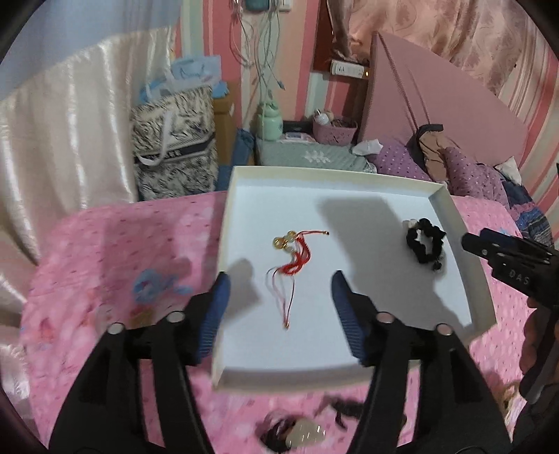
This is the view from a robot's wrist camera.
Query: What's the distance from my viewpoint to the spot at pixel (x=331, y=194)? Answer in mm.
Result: About 281 mm.
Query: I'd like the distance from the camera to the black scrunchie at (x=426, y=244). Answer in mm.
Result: About 240 mm.
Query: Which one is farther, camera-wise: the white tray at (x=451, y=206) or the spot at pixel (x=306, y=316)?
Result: The white tray at (x=451, y=206).
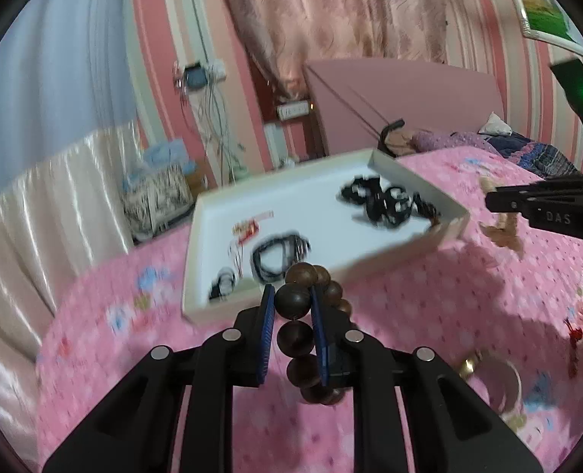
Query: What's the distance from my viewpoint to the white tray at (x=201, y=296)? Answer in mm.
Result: About 241 mm.
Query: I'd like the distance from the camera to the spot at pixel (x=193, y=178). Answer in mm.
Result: About 782 mm.
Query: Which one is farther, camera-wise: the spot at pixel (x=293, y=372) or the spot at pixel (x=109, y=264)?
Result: The spot at pixel (x=109, y=264).
